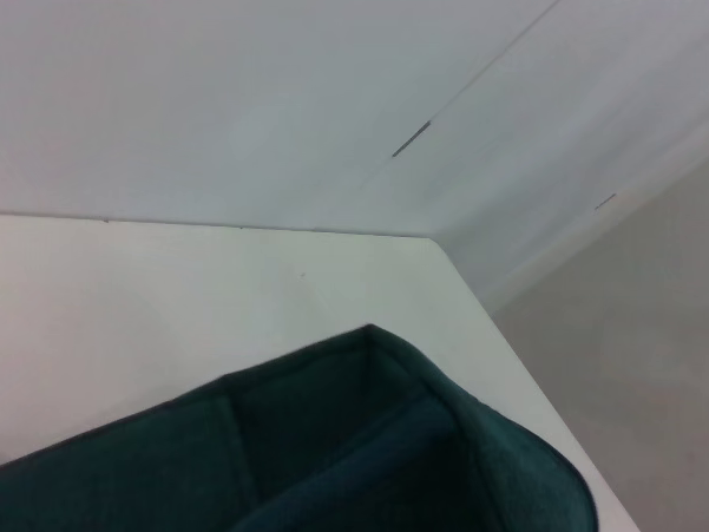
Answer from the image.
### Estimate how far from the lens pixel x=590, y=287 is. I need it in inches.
63.5

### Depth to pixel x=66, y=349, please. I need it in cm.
37.6

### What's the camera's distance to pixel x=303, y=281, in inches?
23.3

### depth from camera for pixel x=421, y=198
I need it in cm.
73.7

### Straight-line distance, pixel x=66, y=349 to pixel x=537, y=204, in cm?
77.1

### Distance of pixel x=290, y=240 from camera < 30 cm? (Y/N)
N

